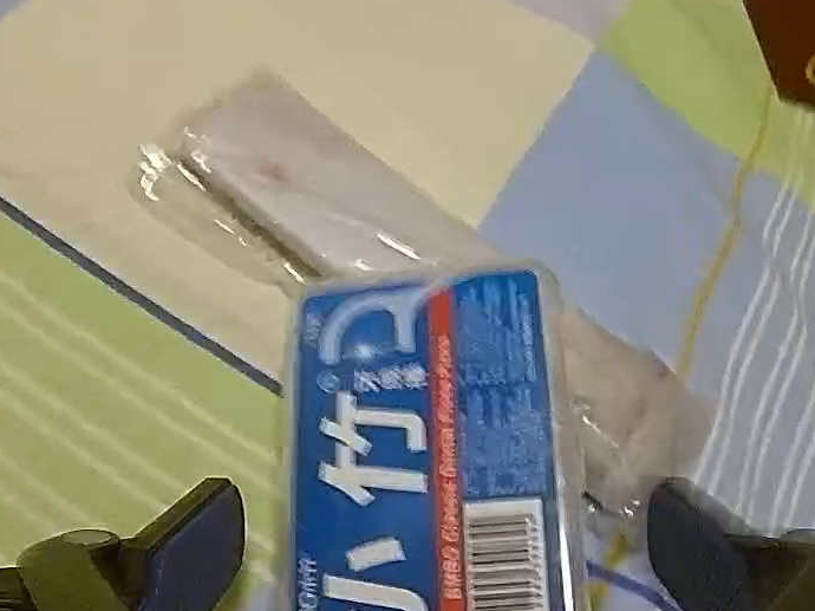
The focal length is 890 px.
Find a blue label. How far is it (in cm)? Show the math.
Position in the image: (429, 533)
Edges: (293, 482), (554, 466)
Apparent size = √((554 - 293)² + (482 - 466)²) = 261 px
True size ≈ 4.3 cm
Distance = focal length · true size / apparent size = 890 · 4.3 / 261 = 14.7 cm
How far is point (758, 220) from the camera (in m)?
0.280
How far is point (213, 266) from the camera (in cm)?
19.4
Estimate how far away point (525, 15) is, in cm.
29.1
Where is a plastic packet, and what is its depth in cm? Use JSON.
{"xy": [265, 181], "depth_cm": 21.3}
